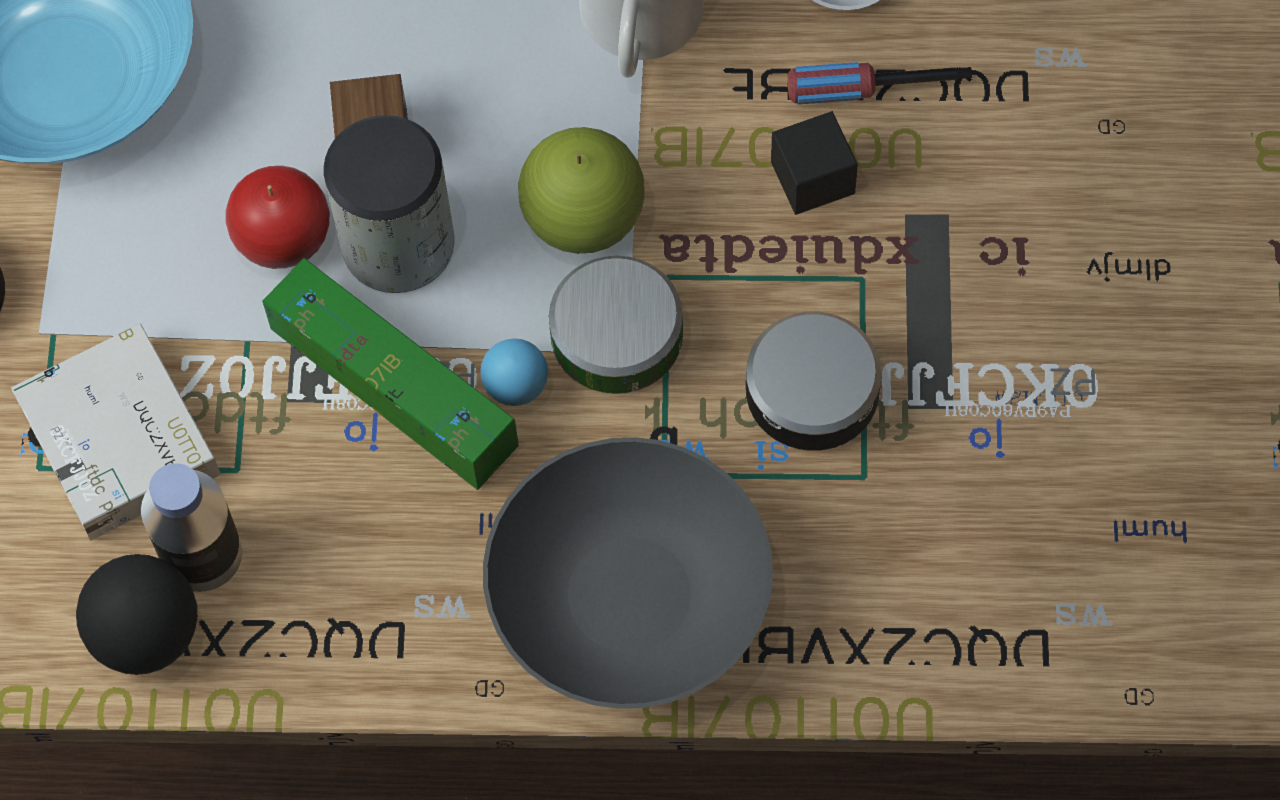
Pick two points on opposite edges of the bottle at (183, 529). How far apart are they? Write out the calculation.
Physical size ≈ 4.9 cm
Edges: (152, 542), (229, 511)
Size in pixels = √((229 - 152)² + (542 - 511)²) = 83 px
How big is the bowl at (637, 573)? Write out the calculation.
Physical size ≈ 17.6 cm
Edges: (483, 573), (772, 573)
Size in pixels = 772 - 483 = 289 px
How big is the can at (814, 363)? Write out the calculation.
Physical size ≈ 8.9 cm
Edges: (814, 311), (814, 450)
Size in pixels = 450 - 311 = 139 px
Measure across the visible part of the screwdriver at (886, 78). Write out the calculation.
Physical size ≈ 12.3 cm
Edges: (788, 86), (971, 72)
Size in pixels = √((971 - 788)² + (86 - 72)²) = 184 px
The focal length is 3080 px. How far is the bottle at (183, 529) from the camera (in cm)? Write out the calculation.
Depth = focal length · physical size / size in pixels = 3080 · 4.9 / 83 = 181.8 cm
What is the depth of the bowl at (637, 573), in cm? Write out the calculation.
Depth = focal length · physical size / size in pixels = 3080 · 17.6 / 289 = 187.6 cm
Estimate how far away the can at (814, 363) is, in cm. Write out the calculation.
Depth = focal length · physical size / size in pixels = 3080 · 8.9 / 139 = 197.2 cm
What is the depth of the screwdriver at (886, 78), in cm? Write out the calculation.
Depth = focal length · physical size / size in pixels = 3080 · 12.3 / 184 = 205.9 cm
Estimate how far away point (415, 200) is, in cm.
189.9
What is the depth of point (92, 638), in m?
1.845
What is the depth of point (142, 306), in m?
1.995
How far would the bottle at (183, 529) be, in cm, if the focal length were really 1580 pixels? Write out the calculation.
Depth = focal length · physical size / size in pixels = 1580 · 4.9 / 83 = 93.3 cm
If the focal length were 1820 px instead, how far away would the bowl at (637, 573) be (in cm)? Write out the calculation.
Depth = focal length · physical size / size in pixels = 1820 · 17.6 / 289 = 110.8 cm
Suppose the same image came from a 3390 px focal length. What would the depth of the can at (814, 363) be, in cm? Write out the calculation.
Depth = focal length · physical size / size in pixels = 3390 · 8.9 / 139 = 217.1 cm
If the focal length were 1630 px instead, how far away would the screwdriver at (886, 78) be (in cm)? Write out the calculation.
Depth = focal length · physical size / size in pixels = 1630 · 12.3 / 184 = 109.0 cm
